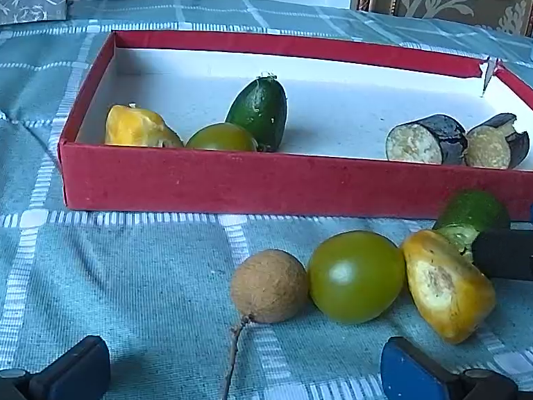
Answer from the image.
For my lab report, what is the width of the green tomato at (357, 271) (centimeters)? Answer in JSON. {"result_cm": 3.3}
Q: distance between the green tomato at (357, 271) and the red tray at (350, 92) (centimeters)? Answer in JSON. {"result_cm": 23.5}
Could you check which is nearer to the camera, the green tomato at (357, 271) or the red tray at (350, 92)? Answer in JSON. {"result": "green tomato"}
